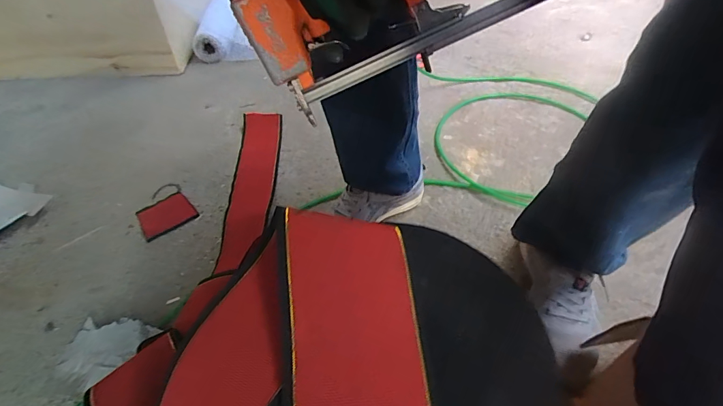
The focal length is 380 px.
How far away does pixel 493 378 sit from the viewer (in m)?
0.258

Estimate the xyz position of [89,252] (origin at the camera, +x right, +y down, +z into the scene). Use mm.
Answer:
(-510, 93, 706)

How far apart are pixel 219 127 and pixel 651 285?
944 millimetres

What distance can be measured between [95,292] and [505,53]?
3.970ft

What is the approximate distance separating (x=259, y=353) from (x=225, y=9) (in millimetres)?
1205

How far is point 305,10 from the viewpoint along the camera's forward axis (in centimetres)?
33.9

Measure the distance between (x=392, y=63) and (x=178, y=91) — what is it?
3.553ft

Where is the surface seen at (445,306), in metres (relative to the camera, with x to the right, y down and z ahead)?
(0.066, 0.082, 0.301)

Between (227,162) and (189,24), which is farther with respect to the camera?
(189,24)

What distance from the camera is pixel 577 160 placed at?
443mm

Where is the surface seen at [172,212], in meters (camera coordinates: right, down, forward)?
(-0.381, 0.020, 0.764)

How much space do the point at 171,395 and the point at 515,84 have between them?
3.622 feet

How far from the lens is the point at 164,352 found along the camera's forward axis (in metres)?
0.413

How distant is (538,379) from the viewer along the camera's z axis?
0.255m

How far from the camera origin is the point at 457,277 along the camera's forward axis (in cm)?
31.4

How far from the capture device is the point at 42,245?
724 millimetres

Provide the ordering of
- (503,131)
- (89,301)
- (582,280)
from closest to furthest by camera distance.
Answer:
(582,280) < (89,301) < (503,131)

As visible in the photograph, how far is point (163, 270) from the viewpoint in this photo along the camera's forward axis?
0.660 meters

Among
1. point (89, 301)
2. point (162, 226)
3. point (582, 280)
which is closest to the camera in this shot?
point (582, 280)

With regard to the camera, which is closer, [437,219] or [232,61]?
[437,219]

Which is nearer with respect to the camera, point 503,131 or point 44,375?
point 44,375

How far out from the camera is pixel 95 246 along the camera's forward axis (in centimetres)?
71.6

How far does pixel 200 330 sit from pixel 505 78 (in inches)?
42.95
